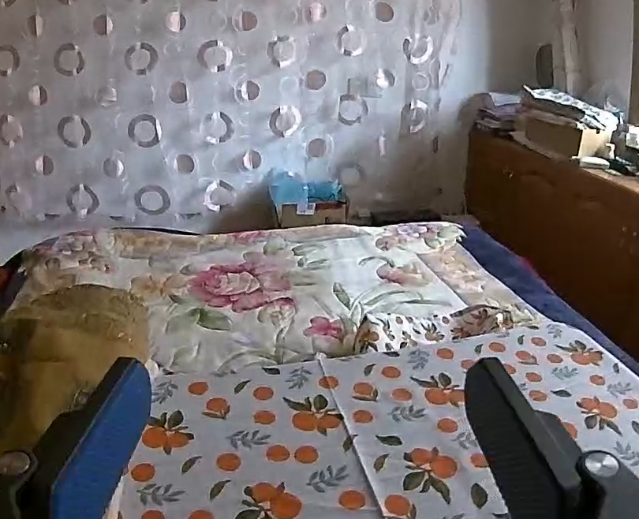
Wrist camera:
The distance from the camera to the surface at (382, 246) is 1.48 metres.
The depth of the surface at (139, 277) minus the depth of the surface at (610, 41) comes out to -0.48 metres.
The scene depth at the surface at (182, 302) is 1.13 metres.
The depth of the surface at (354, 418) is 0.42 metres.
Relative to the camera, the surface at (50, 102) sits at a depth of 1.76 metres.
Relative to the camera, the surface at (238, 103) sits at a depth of 1.99 metres.
